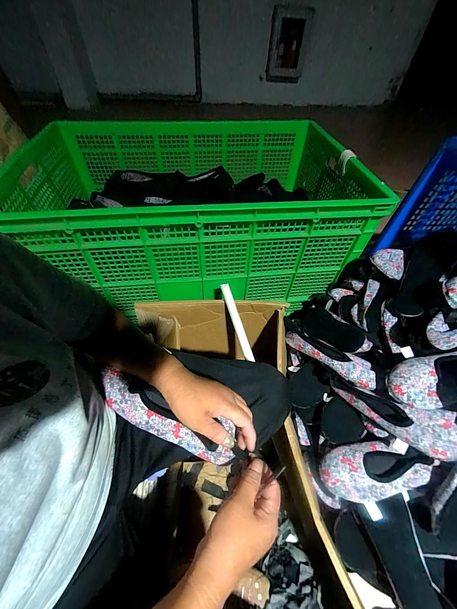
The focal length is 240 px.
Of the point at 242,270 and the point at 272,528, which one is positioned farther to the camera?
the point at 242,270

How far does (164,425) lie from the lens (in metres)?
0.368

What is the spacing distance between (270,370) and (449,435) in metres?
0.368

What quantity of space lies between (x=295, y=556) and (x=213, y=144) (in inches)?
51.88

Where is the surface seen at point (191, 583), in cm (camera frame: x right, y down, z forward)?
(-3.6, 26.7, 23.3)

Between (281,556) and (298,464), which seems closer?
(298,464)

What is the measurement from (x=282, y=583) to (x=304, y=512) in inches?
5.55

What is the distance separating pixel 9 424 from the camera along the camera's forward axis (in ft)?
0.696

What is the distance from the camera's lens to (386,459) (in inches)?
19.98

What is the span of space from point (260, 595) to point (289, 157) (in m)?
1.422

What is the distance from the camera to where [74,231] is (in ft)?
1.871

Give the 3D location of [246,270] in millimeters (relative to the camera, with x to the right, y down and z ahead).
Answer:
(54, -103, 744)

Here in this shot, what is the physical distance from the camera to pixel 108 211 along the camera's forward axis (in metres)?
0.541

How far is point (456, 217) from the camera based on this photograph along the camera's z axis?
0.705m

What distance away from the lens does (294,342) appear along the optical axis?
2.142 feet

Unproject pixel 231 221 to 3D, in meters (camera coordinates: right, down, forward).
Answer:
(0.007, -0.206, 0.600)

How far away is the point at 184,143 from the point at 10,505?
3.678 ft

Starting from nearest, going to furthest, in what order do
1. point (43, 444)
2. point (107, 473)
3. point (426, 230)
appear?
1. point (43, 444)
2. point (107, 473)
3. point (426, 230)

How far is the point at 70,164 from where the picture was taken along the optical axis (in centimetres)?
95.5

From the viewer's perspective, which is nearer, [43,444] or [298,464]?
[43,444]

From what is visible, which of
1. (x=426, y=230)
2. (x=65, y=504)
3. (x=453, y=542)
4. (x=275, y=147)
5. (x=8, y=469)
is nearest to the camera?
(x=8, y=469)

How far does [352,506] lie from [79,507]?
0.521 metres

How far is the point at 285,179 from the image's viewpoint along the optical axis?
1201 mm
